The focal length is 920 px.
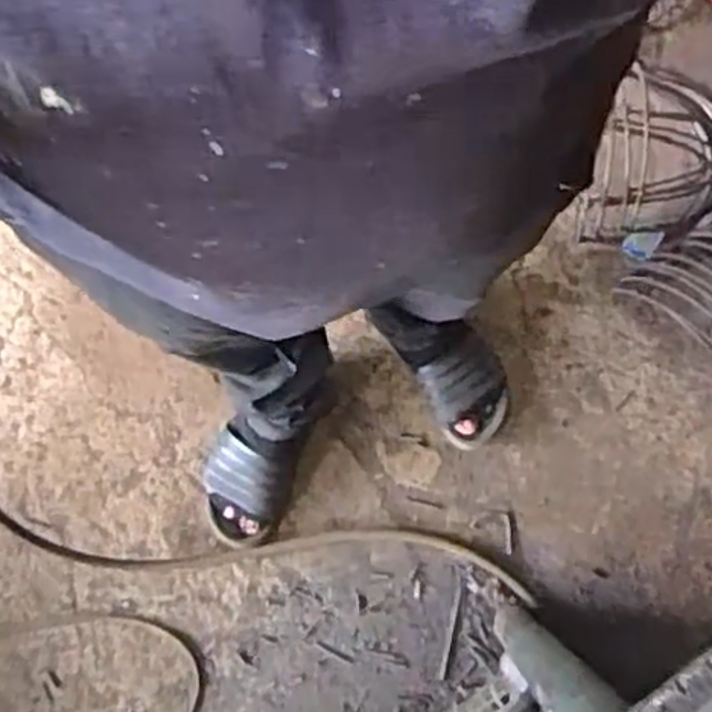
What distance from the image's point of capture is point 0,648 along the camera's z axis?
119.8cm

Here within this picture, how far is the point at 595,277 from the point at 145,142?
1.065m

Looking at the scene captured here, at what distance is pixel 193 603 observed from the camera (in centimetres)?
119.2

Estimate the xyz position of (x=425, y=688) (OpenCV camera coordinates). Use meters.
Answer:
(0.088, 0.421, 1.145)

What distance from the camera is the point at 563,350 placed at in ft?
4.000

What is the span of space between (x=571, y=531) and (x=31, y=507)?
699 millimetres

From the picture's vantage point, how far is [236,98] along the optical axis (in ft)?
0.799

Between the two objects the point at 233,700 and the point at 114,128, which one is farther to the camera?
the point at 233,700

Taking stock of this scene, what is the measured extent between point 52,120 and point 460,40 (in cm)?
11.6

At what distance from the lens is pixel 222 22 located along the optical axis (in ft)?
0.759

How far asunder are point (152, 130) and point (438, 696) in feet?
3.367

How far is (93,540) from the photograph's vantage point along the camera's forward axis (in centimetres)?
121.2

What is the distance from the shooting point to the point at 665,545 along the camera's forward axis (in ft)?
3.820

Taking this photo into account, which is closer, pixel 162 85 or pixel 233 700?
pixel 162 85

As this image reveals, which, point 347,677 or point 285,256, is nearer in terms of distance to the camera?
point 285,256

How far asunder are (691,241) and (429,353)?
36.3 cm

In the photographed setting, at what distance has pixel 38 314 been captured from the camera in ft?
4.189

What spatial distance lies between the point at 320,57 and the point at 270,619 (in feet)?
3.381

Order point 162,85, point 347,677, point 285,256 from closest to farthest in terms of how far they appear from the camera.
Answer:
point 162,85
point 285,256
point 347,677

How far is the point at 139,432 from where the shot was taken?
4.063ft

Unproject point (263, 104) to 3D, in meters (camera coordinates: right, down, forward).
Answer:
(-0.023, -0.065, 0.245)

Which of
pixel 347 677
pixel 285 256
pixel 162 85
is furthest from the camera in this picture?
pixel 347 677

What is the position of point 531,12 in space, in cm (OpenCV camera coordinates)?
(4.4, -8.5, 23.1)
